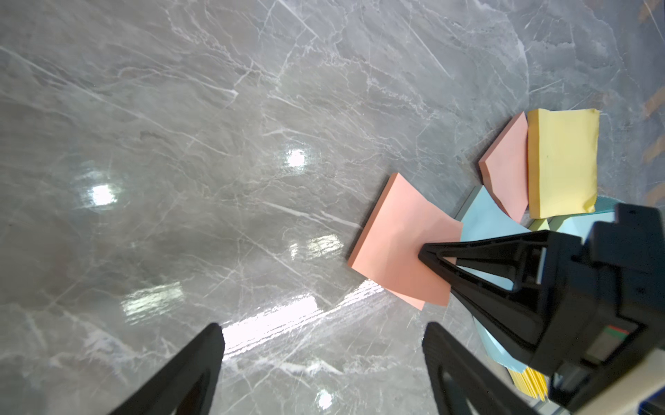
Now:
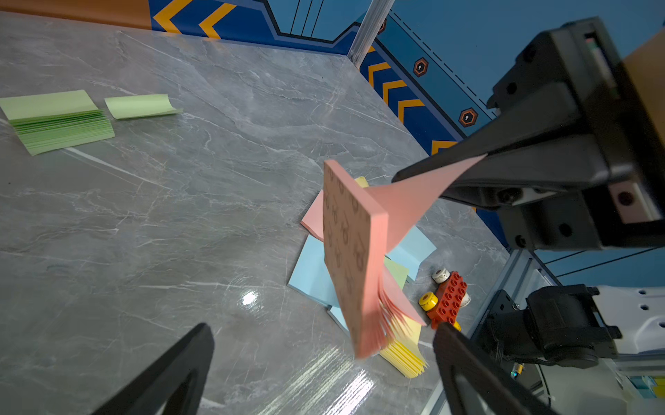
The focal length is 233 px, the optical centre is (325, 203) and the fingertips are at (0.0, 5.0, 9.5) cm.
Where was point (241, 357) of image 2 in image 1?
[367, 326]
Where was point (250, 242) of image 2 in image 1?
[407, 173]
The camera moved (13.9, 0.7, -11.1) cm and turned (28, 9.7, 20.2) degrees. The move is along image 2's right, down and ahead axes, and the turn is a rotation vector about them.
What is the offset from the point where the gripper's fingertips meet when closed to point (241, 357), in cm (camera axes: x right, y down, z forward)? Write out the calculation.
In image 1: (367, 326)
Lens distortion: small
With the camera's turn undone = (367, 326) rotated by (-28, -9.7, -20.2) degrees = (422, 497)
Disparity in x = 422 − 241 = 181 px
Pixels from centre = 422 − 325 = 97 px
Depth = (focal length × move right − pixels from centre × move ahead) / disparity = (233 × 13.9 − 97 × (-11.1)) / 181 = (3238.7 − (-1076.7)) / 181 = 4315.4 / 181 = 23.8 cm
Right of the camera ≈ -8.6 cm
Down from the camera ≈ 14.7 cm
Offset = (right, down, depth) − fingertips = (-8.6, 14.7, 23.8) − (0.0, 5.0, 9.5) = (-8.6, 9.7, 14.3) cm
Is that point where the fingertips would close? no
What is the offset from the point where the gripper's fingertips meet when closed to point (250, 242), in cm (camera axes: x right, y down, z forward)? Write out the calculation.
In image 1: (407, 173)
Lens distortion: small
With the camera's turn undone = (407, 173) rotated by (-28, -9.7, -20.2) degrees = (372, 267)
Disparity in x = 372 − 250 = 122 px
Pixels from centre = 372 − 325 = 47 px
Depth = (focal length × move right − pixels from centre × move ahead) / disparity = (233 × 13.9 − 47 × (-11.1)) / 122 = (3238.7 − (-521.7)) / 122 = 3760.4 / 122 = 30.8 cm
Right of the camera ≈ -9.8 cm
Down from the camera ≈ 4.8 cm
Offset = (right, down, depth) − fingertips = (-9.8, 4.8, 30.8) − (0.0, 5.0, 9.5) = (-9.8, -0.2, 21.3) cm
Is that point where the fingertips would close? no
